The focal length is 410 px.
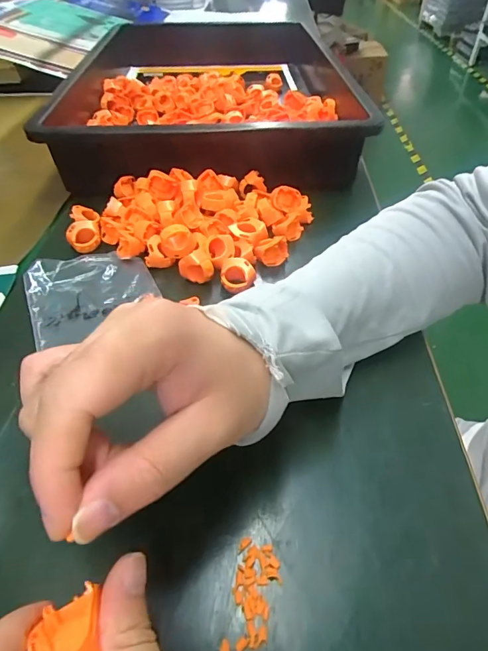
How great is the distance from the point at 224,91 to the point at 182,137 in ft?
0.996

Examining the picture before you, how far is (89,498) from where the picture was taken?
13.7 centimetres

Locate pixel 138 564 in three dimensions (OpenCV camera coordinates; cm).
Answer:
(-3.9, 8.7, 15.1)

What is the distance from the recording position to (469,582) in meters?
0.197

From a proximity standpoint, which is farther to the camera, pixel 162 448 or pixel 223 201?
pixel 223 201

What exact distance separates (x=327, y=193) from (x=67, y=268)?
11.88 inches

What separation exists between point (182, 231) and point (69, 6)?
1006mm

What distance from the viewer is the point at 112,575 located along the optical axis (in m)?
0.147

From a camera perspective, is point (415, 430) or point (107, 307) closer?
point (415, 430)

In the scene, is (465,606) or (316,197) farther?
(316,197)

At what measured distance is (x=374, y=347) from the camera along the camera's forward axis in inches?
11.12

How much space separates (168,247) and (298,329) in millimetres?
193

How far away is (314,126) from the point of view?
16.42 inches

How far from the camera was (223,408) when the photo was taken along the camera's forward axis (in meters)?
0.170

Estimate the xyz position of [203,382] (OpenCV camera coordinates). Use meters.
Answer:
(-0.016, 0.022, 0.164)

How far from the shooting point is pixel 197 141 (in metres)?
0.423

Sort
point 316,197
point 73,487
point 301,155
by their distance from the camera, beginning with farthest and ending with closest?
point 316,197 > point 301,155 > point 73,487

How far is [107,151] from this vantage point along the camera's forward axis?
423 mm

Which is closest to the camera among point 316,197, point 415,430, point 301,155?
point 415,430

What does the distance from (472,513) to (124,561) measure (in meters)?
0.179

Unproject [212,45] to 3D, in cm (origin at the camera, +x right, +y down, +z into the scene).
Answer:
(-6.3, -56.5, 83.4)

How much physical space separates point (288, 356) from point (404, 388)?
11.7 centimetres

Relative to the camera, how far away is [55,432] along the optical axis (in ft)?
0.424
